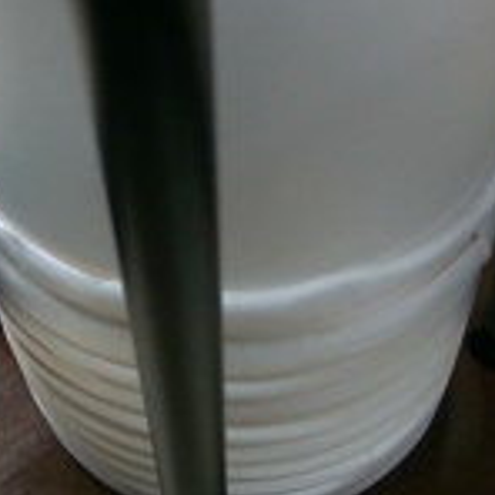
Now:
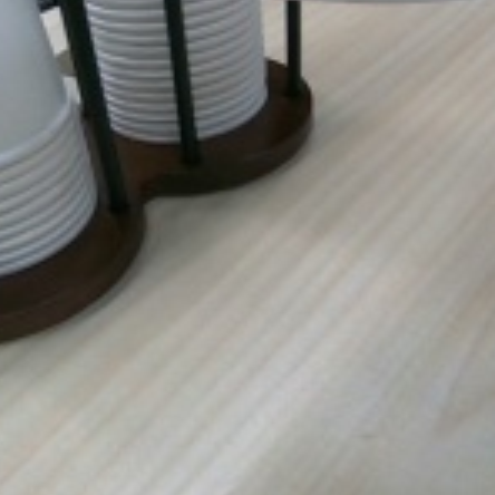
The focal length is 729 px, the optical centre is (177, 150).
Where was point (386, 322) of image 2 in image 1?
out of view
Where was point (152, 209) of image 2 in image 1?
out of view
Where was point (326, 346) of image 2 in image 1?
out of view
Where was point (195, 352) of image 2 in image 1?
out of view
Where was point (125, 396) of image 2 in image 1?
out of view
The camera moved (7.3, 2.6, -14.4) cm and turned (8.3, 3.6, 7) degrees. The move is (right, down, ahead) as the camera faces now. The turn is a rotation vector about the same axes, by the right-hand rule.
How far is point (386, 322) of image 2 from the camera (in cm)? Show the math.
Same point in image 1: out of view, so can't triangulate
Depth ~ 22.1 cm
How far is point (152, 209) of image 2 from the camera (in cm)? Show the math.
Same point in image 1: out of view, so can't triangulate
Depth ~ 28.3 cm
